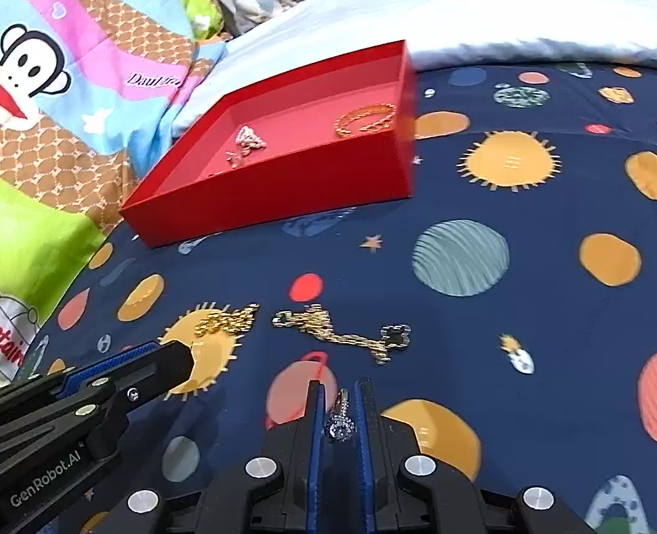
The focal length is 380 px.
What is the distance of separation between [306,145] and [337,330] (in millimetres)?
219

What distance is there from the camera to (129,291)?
0.951 ft

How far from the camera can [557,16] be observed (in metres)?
0.366

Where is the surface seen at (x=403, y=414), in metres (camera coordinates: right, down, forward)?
(0.030, 0.059, 0.145)

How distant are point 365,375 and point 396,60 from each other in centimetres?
35.4

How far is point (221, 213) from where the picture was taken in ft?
0.899

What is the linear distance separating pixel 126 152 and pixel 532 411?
1.740ft

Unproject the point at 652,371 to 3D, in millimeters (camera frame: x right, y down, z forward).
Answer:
(133, 39, 110)

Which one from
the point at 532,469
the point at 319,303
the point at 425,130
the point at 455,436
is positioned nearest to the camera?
the point at 532,469

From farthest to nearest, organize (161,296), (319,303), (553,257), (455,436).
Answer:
(161,296)
(319,303)
(553,257)
(455,436)

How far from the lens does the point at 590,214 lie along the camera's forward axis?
17.6 centimetres

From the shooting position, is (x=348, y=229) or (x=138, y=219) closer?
(x=348, y=229)

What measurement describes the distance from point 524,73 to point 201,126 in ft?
1.173

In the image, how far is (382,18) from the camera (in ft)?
1.793

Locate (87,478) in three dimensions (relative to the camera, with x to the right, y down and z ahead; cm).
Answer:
(-7.0, 5.8, 8.1)

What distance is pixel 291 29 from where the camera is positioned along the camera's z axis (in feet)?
2.426

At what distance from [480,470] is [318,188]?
0.186 meters

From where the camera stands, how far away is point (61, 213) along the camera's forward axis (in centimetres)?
38.6

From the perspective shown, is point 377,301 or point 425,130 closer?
point 377,301

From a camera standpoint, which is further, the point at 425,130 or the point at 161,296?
the point at 425,130

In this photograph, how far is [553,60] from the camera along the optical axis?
326mm

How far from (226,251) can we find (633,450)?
267mm

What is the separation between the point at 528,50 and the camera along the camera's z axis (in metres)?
0.325
